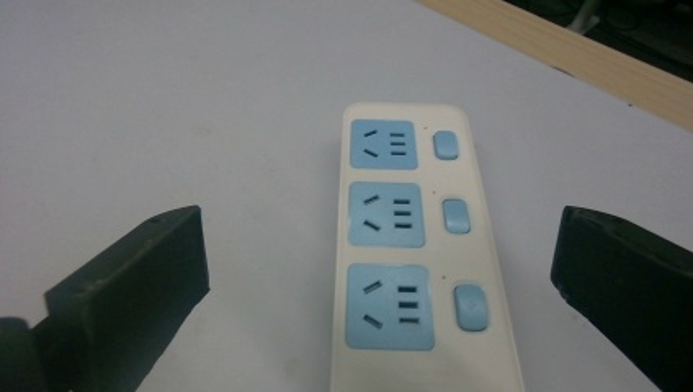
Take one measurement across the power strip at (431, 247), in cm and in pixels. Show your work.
Real size ≈ 6.9 cm
Edges: (337, 247), (494, 247)
Apparent size = 494 - 337 = 157 px
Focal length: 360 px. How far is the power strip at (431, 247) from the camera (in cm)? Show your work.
Depth = focal length * real size / apparent size = 360 * 6.9 / 157 = 15.8 cm
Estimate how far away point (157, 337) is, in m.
0.071
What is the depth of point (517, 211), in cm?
20.1
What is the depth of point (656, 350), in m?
0.067
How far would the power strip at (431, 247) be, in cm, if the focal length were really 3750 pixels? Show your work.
Depth = focal length * real size / apparent size = 3750 * 6.9 / 157 = 164.8 cm
